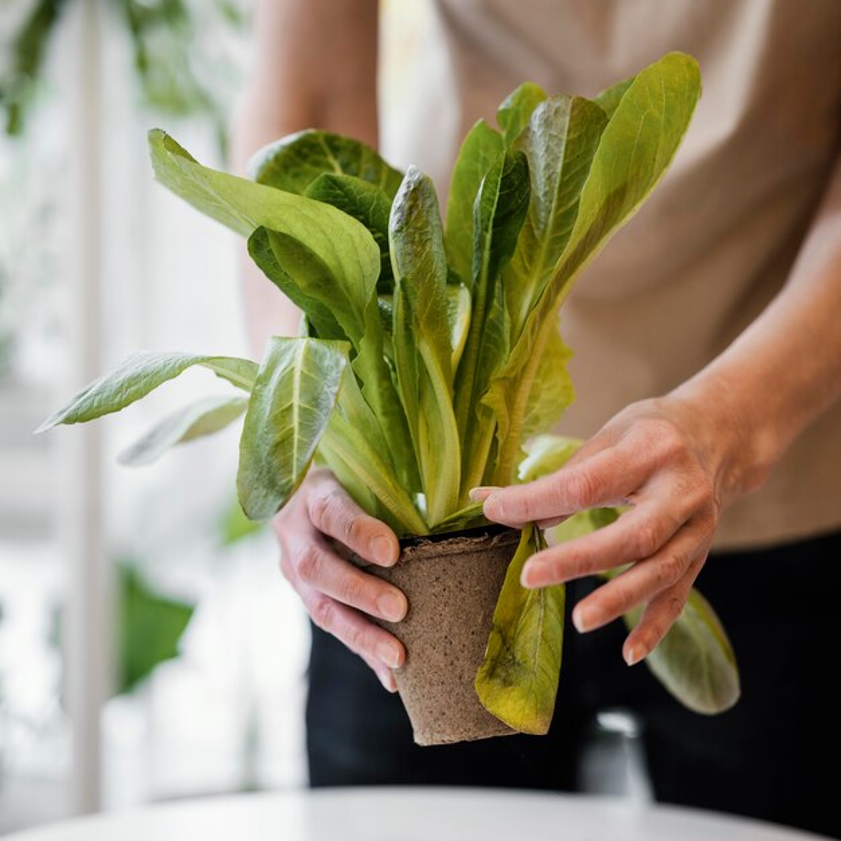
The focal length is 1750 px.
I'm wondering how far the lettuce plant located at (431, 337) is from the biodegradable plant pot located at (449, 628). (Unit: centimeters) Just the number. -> 11.4
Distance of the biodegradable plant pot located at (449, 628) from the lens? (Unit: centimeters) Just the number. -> 68.8
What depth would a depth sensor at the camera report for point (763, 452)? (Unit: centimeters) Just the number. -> 75.2
